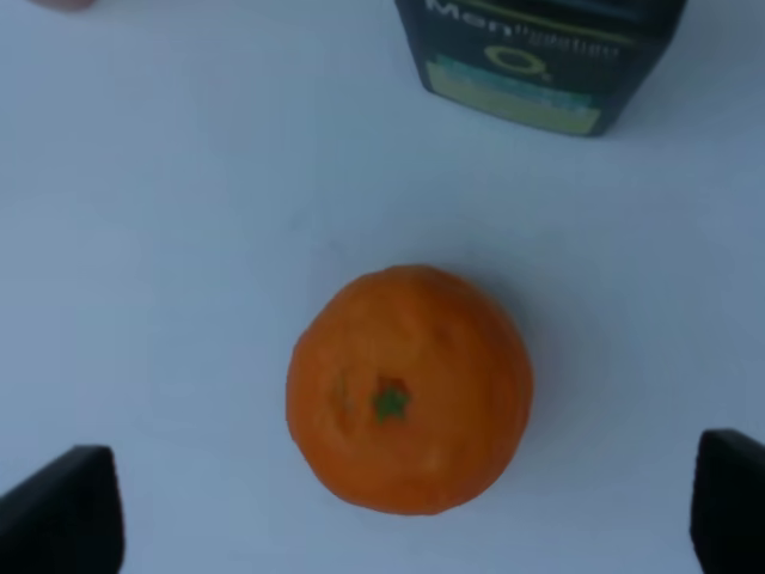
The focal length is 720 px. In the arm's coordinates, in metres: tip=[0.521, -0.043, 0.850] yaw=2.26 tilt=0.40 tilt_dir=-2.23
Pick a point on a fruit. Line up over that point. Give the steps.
Fruit: pixel (410, 385)
Where the gripper would land: (422, 413)
Offset right in the picture ≈ -0.003 m
Offset up in the picture ≈ 0.007 m
Picture right, in the arm's axes = (cos(yaw), sin(yaw)) = (cos(2.26), sin(2.26)) = (-0.636, 0.772)
Picture up, in the arm's axes = (-sin(yaw), cos(yaw)) = (-0.772, -0.636)
Move = offset right × picture right + offset up × picture up = -0.003 × (-0.636, 0.772) + 0.007 × (-0.772, -0.636) = (-0.003, -0.007) m
Target = tip + move = (0.521, -0.043) + (-0.003, -0.007) = (0.518, -0.050) m
Distance to move = √((-0.003)² + (-0.007)²) = 0.008 m
Lined up before the move (within 0.02 m)? 0.008 < 0.02, so yes
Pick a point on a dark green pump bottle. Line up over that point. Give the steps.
Dark green pump bottle: pixel (548, 65)
Where the gripper would land: (422, 413)
Offset right in the picture ≈ 0.030 m
Offset up in the picture ≈ 0.085 m
Picture right, in the arm's axes = (cos(yaw), sin(yaw)) = (cos(2.26), sin(2.26)) = (-0.636, 0.772)
Picture up, in the arm's axes = (-sin(yaw), cos(yaw)) = (-0.772, -0.636)
Move = offset right × picture right + offset up × picture up = 0.030 × (-0.636, 0.772) + 0.085 × (-0.772, -0.636) = (-0.085, -0.031) m
Target = tip + move = (0.521, -0.043) + (-0.085, -0.031) = (0.436, -0.074) m
Distance to move = √((-0.085)² + (-0.031)²) = 0.090 m
Lined up before the move (within 0.02 m)? 0.090 ≥ 0.02, so no
